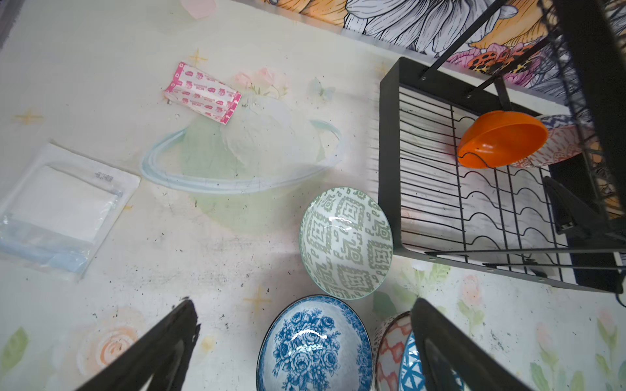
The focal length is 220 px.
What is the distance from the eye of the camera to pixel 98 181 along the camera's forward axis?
245 millimetres

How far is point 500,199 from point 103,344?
0.59 m

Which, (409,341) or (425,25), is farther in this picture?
(425,25)

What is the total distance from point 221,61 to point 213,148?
0.13 meters

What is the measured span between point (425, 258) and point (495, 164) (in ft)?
0.74

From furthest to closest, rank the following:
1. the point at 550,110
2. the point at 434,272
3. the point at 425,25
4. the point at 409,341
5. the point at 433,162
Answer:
the point at 550,110, the point at 425,25, the point at 433,162, the point at 434,272, the point at 409,341

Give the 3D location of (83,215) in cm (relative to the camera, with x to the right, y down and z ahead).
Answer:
(-23.6, 2.6, 23.4)

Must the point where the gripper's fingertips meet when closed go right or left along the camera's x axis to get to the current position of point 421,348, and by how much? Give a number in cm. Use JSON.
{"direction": "right", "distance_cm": 4.9}

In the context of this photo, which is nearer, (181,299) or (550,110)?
(181,299)

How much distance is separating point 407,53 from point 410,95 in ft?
0.48

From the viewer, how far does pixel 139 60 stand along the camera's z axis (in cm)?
29.6

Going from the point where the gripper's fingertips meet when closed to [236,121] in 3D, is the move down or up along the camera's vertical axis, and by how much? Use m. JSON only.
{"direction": "up", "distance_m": 0.139}

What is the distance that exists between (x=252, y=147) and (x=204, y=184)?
7.9cm

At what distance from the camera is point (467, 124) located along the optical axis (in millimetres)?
421

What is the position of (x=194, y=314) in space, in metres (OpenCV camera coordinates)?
(-0.047, 0.050, 0.093)

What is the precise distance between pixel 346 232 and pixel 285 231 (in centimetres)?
8.6

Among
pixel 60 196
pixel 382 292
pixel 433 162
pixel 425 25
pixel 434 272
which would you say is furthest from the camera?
pixel 425 25

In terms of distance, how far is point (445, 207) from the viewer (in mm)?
375

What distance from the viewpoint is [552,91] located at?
602 mm

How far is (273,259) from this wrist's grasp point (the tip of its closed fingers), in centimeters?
19.2

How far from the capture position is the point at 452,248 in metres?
0.36

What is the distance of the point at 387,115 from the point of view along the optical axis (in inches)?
13.92

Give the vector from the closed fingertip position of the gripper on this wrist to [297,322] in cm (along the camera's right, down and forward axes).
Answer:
(-0.8, 9.6, 16.2)

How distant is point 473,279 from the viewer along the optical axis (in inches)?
14.03

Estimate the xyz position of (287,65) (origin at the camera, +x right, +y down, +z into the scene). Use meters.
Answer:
(-0.029, -0.189, 0.362)

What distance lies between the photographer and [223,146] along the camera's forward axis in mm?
297

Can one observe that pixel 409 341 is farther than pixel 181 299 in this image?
No
